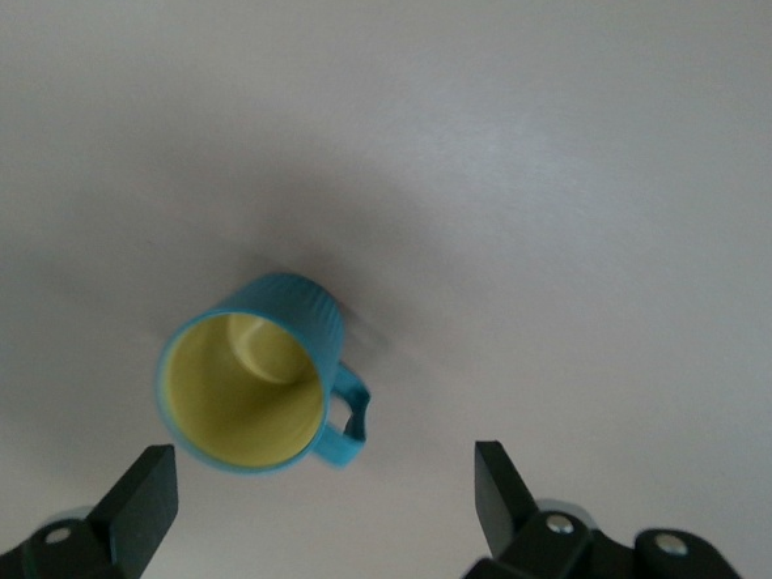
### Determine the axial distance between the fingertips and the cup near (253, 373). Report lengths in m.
0.156 m

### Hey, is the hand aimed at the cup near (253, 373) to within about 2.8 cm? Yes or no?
no

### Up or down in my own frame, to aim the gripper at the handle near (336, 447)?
down

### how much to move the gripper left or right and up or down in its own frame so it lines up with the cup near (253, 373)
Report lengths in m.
0.055 m to the left and 0.026 m down

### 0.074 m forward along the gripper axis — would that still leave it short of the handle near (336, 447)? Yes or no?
yes

